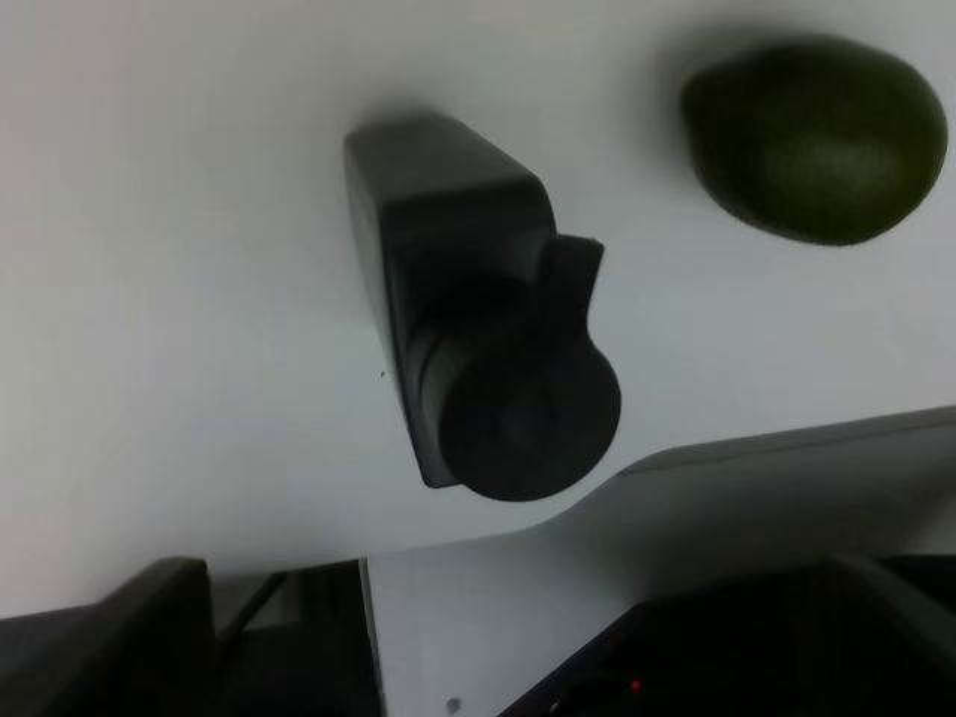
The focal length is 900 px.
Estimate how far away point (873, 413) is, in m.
0.359
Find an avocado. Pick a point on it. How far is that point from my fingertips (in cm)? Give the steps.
Where the fingertips would meet: pixel (510, 584), depth: about 12.4 cm
Avocado: pixel (814, 142), depth: about 24.7 cm
Ahead = object depth - fingertip depth = 24.7 - 12.4 = 12.3 cm
Right of the fingertips: about 8.5 cm
Down from the fingertips: about -9.0 cm
Total distance = sqrt(ahead^2 + right^2 + down^2) = sqrt(12.3^2 + 8.5^2 + (-9.0)^2) = 17.5 cm
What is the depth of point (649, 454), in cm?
34.1
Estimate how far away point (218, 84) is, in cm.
25.6
